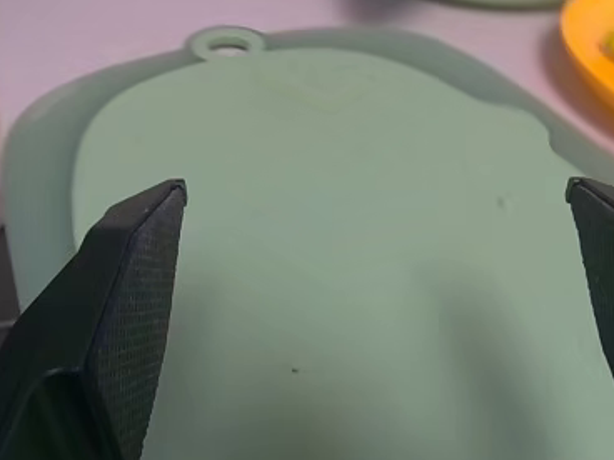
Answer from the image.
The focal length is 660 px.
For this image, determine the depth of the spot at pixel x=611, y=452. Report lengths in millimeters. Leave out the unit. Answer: 174
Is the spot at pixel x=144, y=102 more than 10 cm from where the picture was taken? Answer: yes
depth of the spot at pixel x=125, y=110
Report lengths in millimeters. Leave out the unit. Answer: 274
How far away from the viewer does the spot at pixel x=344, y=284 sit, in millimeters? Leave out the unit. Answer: 210
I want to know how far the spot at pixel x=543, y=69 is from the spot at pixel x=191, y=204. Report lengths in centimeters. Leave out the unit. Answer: 19.7
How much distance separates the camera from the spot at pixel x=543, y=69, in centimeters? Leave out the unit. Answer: 32.2
